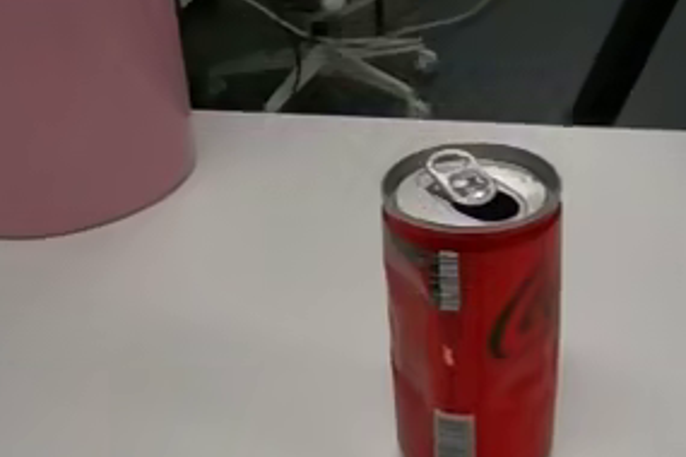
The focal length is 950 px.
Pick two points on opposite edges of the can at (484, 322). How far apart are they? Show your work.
Physical span ≈ 5.1 cm
Endpoints: (391, 322), (559, 322)
Apparent span = 559 − 391 = 168 px
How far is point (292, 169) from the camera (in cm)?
52.5
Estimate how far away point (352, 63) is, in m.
2.725
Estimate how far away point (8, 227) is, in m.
0.471
